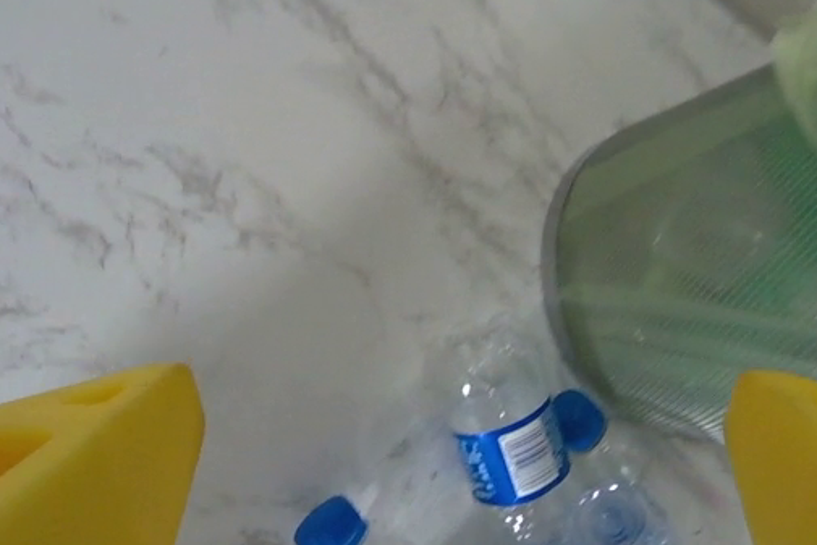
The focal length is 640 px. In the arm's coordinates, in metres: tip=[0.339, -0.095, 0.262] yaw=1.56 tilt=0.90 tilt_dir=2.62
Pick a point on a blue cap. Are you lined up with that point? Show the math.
Blue cap: at (332, 532)
Going straight down, the gripper lands at: (194, 363)
Error right in the picture ≈ 0.059 m
Error up in the picture ≈ -0.073 m
Picture right, in the arm's axes = (cos(yaw), sin(yaw)) = (cos(1.56), sin(1.56)) = (0.011, 1.000)
Picture up, in the arm's axes = (-sin(yaw), cos(yaw)) = (-1.000, 0.011)
Move = error right * picture right + error up * picture up = 0.059 * (0.011, 1.000) + (-0.073) * (-1.000, 0.011) = (0.074, 0.058) m
Target = tip + move = (0.339, -0.095) + (0.074, 0.058) = (0.413, -0.037) m
Distance to move = sqrt(0.074^2 + 0.058^2) = 0.094 m
Lined up (within 0.02 m)? 0.094 >= 0.02, so no
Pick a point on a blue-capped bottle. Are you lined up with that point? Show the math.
Blue-capped bottle: at (500, 419)
Going straight down, the gripper lands at: (194, 363)
Error right in the picture ≈ 0.138 m
Error up in the picture ≈ -0.026 m
Picture right, in the arm's axes = (cos(yaw), sin(yaw)) = (cos(1.56), sin(1.56)) = (0.011, 1.000)
Picture up, in the arm's axes = (-sin(yaw), cos(yaw)) = (-1.000, 0.011)
Move = error right * picture right + error up * picture up = 0.138 * (0.011, 1.000) + (-0.026) * (-1.000, 0.011) = (0.028, 0.138) m
Target = tip + move = (0.339, -0.095) + (0.028, 0.138) = (0.367, 0.043) m
Distance to move = sqrt(0.028^2 + 0.138^2) = 0.141 m
Lined up (within 0.02 m)? 0.141 >= 0.02, so no
